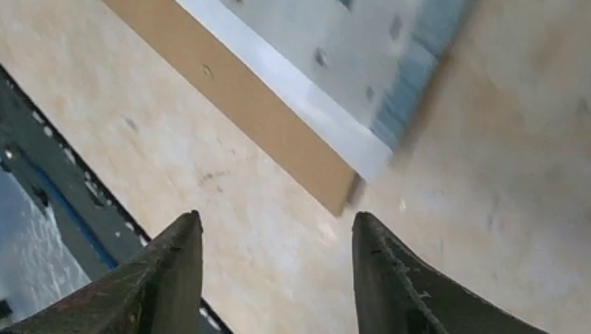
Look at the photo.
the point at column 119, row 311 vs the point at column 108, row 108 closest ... the point at column 119, row 311
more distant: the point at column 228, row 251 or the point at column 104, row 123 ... the point at column 104, row 123
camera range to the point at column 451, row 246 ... 18 cm
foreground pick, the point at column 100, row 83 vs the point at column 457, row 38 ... the point at column 457, row 38
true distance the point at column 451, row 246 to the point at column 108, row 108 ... 22 cm
